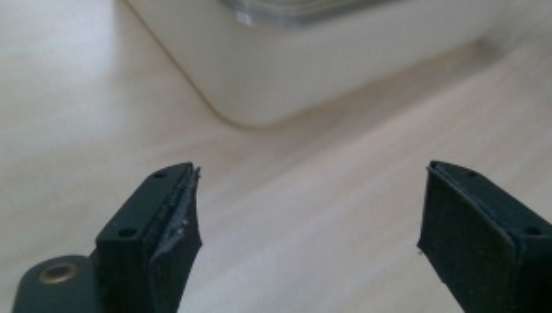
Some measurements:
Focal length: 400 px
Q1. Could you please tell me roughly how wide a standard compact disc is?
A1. About 12 centimetres across

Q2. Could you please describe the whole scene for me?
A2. Two dark gripper fingers reach in from the lower left and lower right, with an empty gap between them. Beyond them, a pale object with rounded corners and a shiny, clear-looking part on top rests on a light surface with a faint wood-like grain. The pale object is partly cut off by the top of the photo, and the view is a little blurry.

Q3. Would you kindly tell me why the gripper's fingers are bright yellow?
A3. They aren't yellow; they look black or very dark.

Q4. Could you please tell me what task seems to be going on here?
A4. Possibly approaching a pale container to handle it

Q5. How much distance separates the camera from the box seen at column 288, row 62? Measure in m. Use a full sentence.
A5. The camera sees the box seen at column 288, row 62 at a depth of 0.198 meters.

